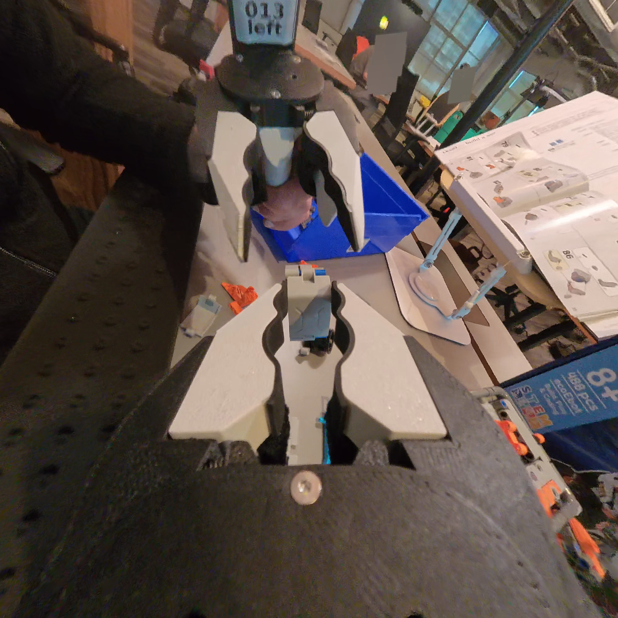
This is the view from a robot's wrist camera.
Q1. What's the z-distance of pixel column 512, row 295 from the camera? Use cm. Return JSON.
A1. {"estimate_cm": 237.6}

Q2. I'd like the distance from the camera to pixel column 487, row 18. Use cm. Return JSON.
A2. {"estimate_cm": 485.6}

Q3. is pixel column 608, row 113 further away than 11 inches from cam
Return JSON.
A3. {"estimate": true}

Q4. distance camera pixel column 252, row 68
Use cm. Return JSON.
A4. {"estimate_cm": 17.7}

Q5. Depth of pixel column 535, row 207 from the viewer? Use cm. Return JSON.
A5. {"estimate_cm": 37.9}

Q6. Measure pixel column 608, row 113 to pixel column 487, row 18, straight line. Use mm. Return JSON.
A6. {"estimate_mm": 7341}

